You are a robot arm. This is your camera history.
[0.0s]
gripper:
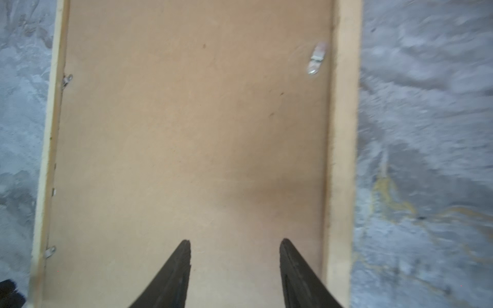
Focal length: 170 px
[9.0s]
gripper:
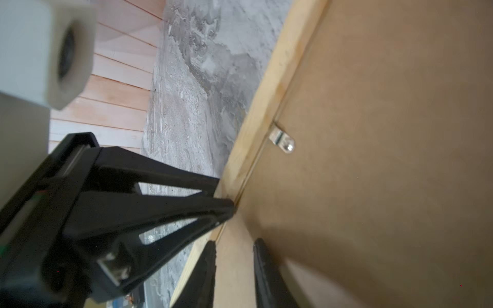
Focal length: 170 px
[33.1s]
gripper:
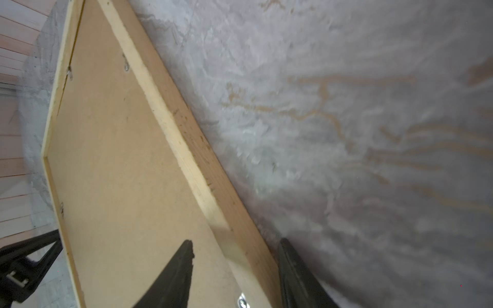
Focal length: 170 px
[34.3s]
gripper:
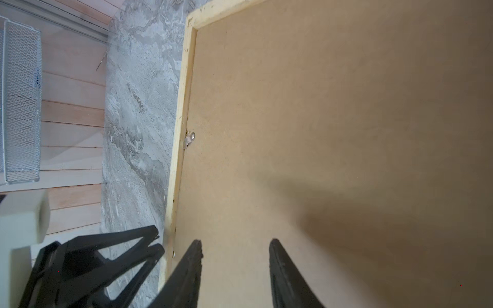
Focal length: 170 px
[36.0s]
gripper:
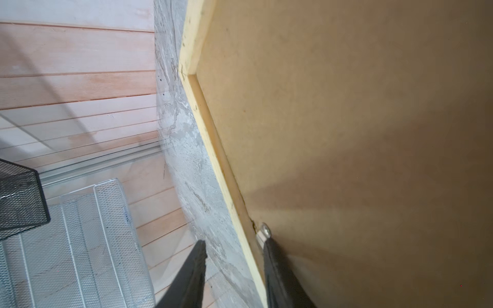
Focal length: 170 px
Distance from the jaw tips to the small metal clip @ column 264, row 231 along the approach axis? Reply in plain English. Still 0.007 m.
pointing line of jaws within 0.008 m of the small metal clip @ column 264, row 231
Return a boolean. false
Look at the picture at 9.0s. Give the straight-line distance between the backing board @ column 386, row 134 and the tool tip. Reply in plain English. The fingertips are 0.085 m from the backing board @ column 386, row 134.
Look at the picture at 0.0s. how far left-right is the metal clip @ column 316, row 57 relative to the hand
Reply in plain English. Looks like 0.067 m right.
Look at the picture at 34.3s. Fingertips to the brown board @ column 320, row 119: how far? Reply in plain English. Close to 0.085 m.
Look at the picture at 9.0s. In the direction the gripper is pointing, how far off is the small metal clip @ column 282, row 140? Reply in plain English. Around 0.020 m to go.
